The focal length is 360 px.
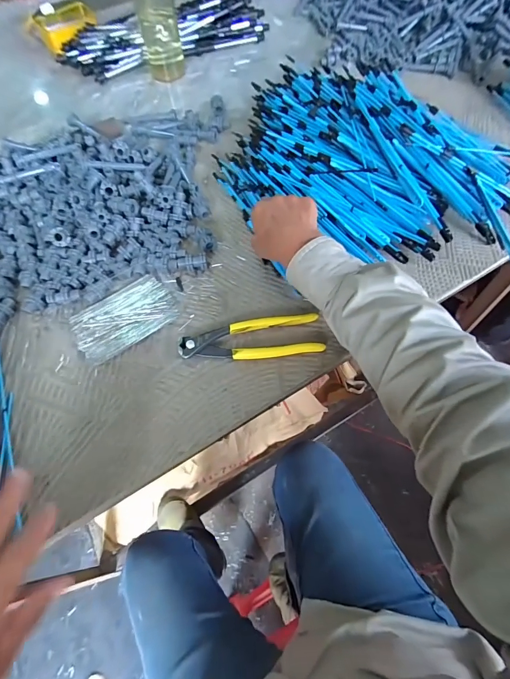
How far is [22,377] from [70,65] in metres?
0.639

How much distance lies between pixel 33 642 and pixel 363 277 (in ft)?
3.802

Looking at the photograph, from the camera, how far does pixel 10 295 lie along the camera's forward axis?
0.452m

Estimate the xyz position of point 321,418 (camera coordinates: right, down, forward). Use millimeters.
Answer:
(186, 222, 997)

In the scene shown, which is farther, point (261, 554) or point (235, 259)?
point (261, 554)

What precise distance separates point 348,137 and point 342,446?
844 mm

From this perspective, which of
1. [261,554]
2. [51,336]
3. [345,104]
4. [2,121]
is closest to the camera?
[51,336]

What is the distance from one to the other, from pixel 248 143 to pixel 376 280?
35.9 centimetres

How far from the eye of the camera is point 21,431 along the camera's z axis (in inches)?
15.09

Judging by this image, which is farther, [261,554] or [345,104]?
[261,554]

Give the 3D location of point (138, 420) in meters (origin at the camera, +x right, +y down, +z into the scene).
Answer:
(-0.126, 0.088, 0.388)

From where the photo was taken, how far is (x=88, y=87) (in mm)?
708

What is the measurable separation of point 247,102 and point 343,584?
802 millimetres

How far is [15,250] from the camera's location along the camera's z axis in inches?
19.03

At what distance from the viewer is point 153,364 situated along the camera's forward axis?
0.420 m

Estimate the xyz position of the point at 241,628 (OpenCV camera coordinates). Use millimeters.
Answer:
(-19, 400, 495)

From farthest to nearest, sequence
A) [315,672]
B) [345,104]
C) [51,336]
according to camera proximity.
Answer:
[345,104], [51,336], [315,672]

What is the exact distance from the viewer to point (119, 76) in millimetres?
697

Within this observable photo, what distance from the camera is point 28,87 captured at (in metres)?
0.704

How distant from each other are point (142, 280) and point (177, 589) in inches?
16.03

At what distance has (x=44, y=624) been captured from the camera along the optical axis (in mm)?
884

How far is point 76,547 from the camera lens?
0.984 meters

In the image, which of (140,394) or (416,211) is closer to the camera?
(140,394)
